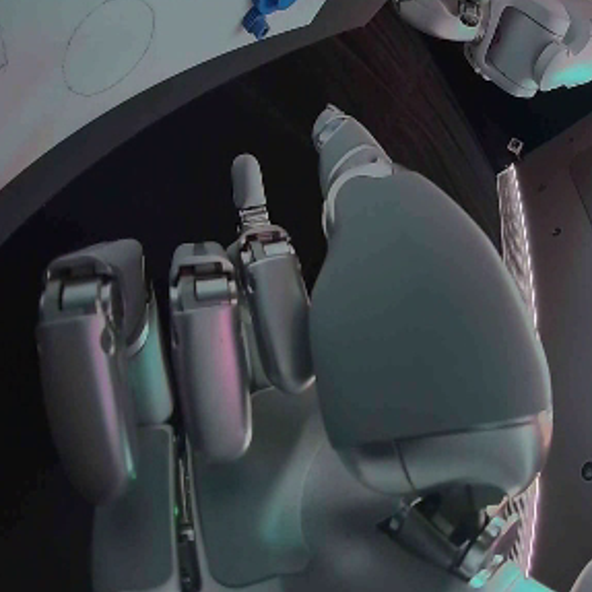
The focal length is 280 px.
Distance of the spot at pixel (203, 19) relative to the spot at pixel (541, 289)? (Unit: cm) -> 202 centimeters
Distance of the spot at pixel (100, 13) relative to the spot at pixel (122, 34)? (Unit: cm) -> 3 centimeters
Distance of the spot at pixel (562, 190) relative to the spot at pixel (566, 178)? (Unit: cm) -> 12 centimeters
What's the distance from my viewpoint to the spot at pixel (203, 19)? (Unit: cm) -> 16 centimeters
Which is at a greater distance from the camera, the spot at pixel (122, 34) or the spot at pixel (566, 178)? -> the spot at pixel (566, 178)
